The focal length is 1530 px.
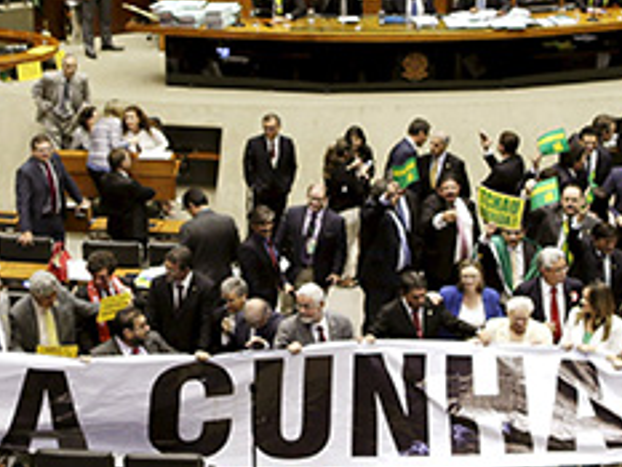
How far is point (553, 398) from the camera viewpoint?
9382 mm

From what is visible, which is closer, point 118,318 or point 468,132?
point 118,318

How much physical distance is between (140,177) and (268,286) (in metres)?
3.85

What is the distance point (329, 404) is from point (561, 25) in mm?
7812

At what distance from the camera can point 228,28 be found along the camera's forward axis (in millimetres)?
16015

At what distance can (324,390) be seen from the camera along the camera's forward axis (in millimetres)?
9358

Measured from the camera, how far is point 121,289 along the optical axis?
10225 millimetres

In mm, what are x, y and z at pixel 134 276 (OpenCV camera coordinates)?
(-1308, 315, 11444)

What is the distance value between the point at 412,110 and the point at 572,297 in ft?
20.1

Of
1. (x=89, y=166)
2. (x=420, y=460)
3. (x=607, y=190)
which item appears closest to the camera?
(x=420, y=460)

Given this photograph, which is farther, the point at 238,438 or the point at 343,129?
the point at 343,129

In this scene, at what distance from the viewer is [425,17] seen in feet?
53.5

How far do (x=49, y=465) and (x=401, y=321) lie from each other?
2343mm

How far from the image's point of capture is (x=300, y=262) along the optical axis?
37.8 ft

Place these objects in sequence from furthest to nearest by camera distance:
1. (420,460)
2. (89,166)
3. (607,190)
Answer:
(89,166)
(607,190)
(420,460)

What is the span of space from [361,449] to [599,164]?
13.1ft

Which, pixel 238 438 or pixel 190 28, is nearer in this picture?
pixel 238 438

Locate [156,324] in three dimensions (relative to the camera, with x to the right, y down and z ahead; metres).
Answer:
(-1.02, 0.60, 10.20)

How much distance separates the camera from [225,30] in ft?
52.2

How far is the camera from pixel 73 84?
1474 cm

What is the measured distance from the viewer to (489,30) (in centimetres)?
1580

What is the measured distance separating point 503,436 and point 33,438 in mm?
2866

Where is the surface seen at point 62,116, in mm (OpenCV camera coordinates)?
(-2389, -1134, 14776)
